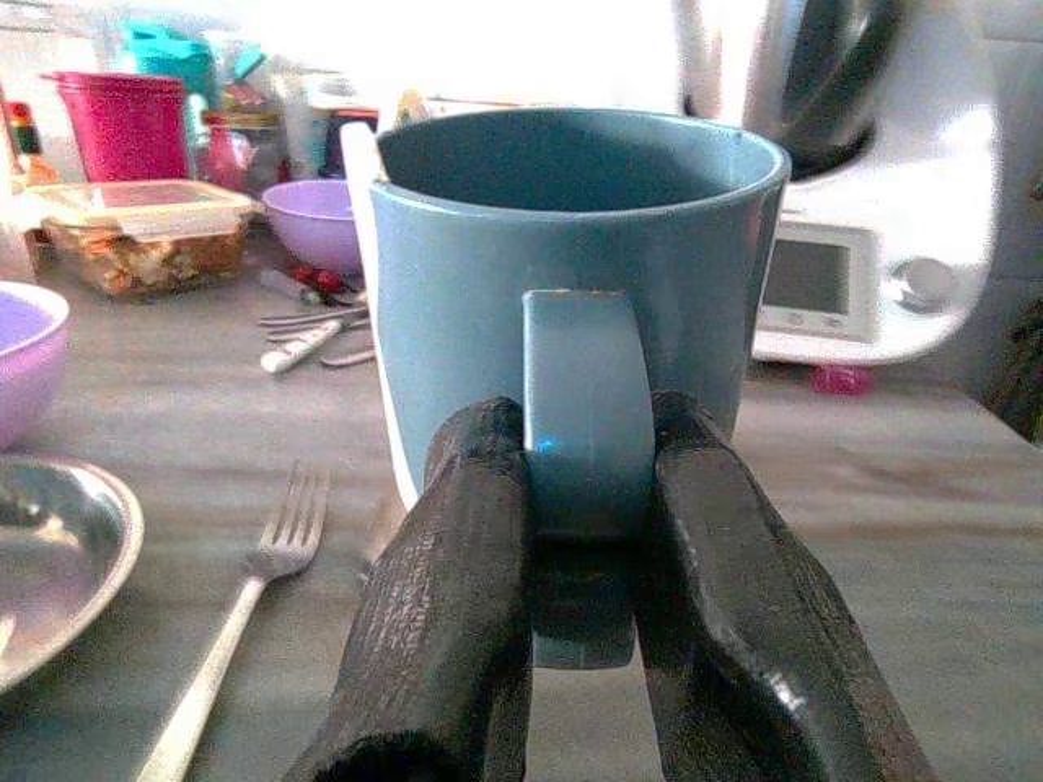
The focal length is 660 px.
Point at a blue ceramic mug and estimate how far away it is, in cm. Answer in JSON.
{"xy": [574, 253], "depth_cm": 8.8}
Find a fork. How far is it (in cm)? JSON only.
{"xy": [284, 553], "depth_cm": 24.9}
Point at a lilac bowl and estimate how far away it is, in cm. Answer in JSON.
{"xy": [35, 313], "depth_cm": 32.7}
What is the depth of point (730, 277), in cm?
10.2
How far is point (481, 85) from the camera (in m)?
0.639
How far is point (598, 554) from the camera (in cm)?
7.8
